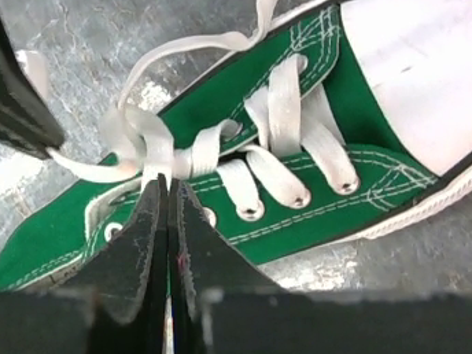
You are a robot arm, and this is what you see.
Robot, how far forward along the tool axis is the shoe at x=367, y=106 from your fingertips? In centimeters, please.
4.1
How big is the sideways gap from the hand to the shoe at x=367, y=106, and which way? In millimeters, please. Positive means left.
-67
